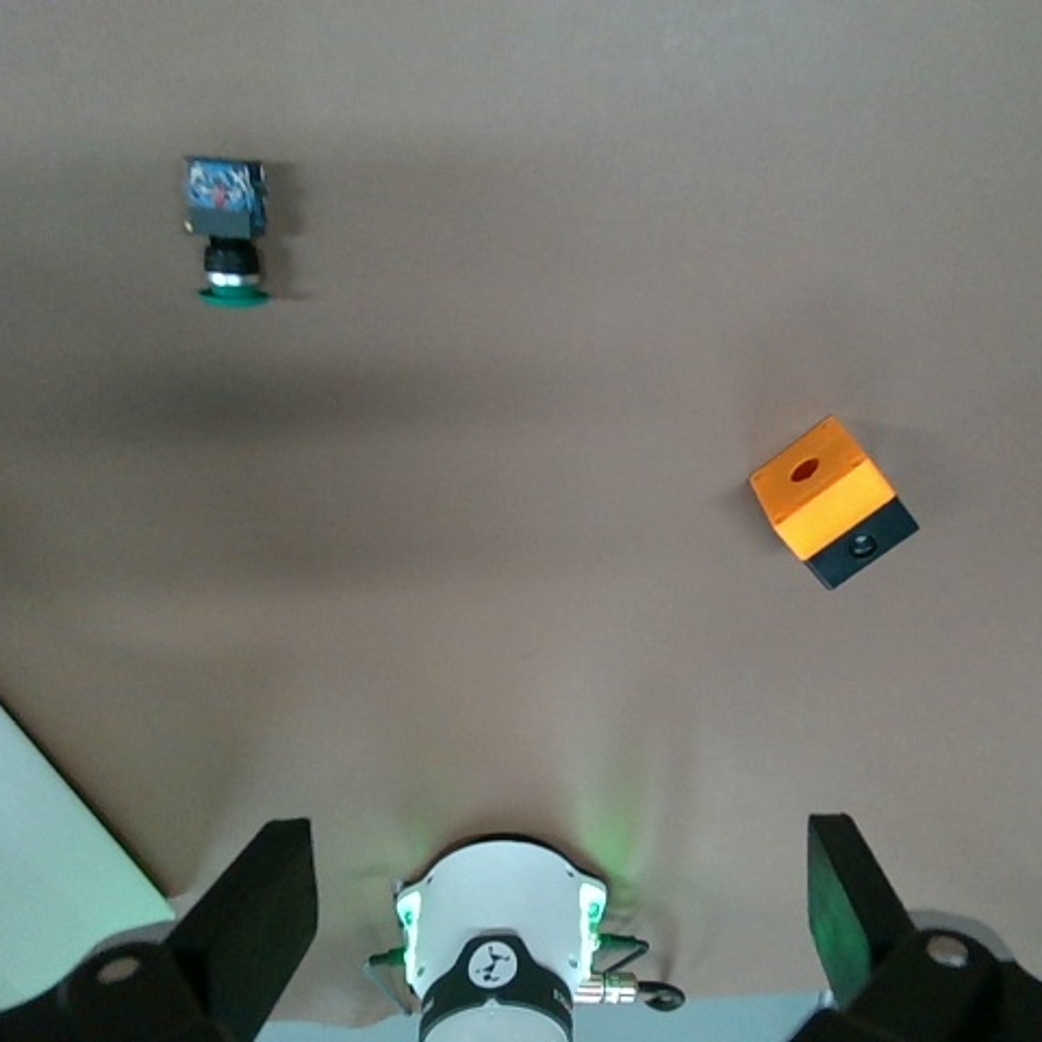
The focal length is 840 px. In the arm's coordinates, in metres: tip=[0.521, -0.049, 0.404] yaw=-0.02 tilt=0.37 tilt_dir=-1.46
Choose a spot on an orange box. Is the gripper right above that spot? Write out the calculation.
Orange box: at (830, 506)
Going straight down, the gripper lands at: (560, 318)
Error right in the image: about 0.163 m
Error up in the image: about -0.103 m
Image right, in the arm's axes = (cos(yaw), sin(yaw)) = (cos(-0.02), sin(-0.02)) = (1.000, -0.020)
Image up, in the arm's axes = (-sin(yaw), cos(yaw)) = (0.020, 1.000)
Move = error right * image right + error up * image up = 0.163 * (1.000, -0.020) + (-0.103) * (0.020, 1.000) = (0.161, -0.106) m
New position = tip + move = (0.521, -0.049) + (0.161, -0.106) = (0.682, -0.155) m
Distance to move = sqrt(0.161^2 + (-0.106)^2) = 0.193 m
Lined up (within 0.02 m)? 0.193 >= 0.02, so no
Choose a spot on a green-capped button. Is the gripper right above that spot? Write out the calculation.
Green-capped button: at (229, 224)
Going straight down, the gripper lands at: (560, 318)
Error right in the image: about -0.179 m
Error up in the image: about 0.063 m
Image right, in the arm's axes = (cos(yaw), sin(yaw)) = (cos(-0.02), sin(-0.02)) = (1.000, -0.020)
Image up, in the arm's axes = (-sin(yaw), cos(yaw)) = (0.020, 1.000)
Move = error right * image right + error up * image up = -0.179 * (1.000, -0.020) + 0.063 * (0.020, 1.000) = (-0.178, 0.067) m
New position = tip + move = (0.521, -0.049) + (-0.178, 0.067) = (0.343, 0.018) m
Distance to move = sqrt((-0.178)^2 + 0.067^2) = 0.190 m
Lined up (within 0.02 m)? 0.190 >= 0.02, so no
